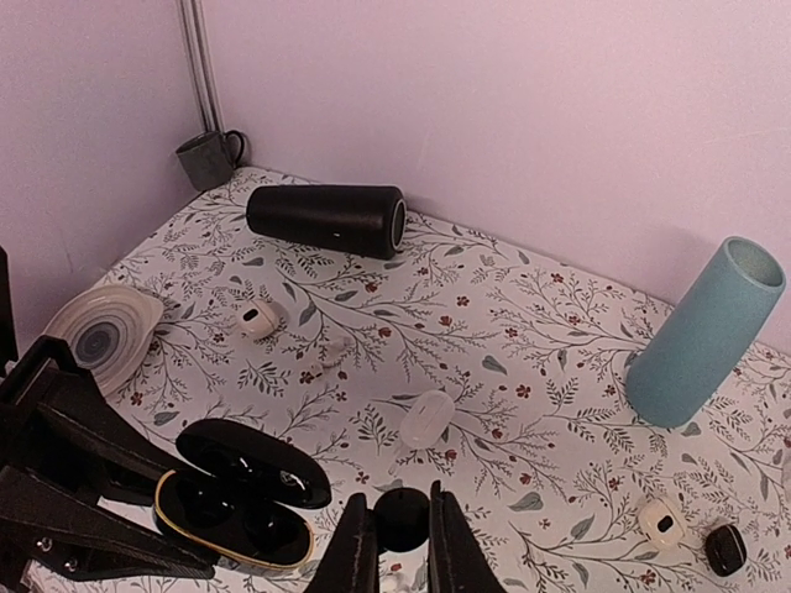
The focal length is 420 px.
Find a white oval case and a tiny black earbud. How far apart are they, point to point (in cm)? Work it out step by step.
White oval case: pixel (429, 416), depth ~ 39.2 cm
Tiny black earbud: pixel (402, 517), depth ~ 8.1 cm
Difference in the image plane ~ 7.6 cm
Depth difference = 39.2 - 8.1 = 31.1 cm
Straight-line distance = sqrt(difference in the image plane**2 + depth difference**2) = sqrt(7.6**2 + 31.1**2) = 32.0 cm
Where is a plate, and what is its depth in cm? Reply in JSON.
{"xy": [105, 328], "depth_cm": 47.0}
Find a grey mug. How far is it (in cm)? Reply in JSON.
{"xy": [204, 158], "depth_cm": 66.7}
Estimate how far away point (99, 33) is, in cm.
43.4
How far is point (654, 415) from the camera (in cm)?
38.8
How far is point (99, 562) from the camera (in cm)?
11.0
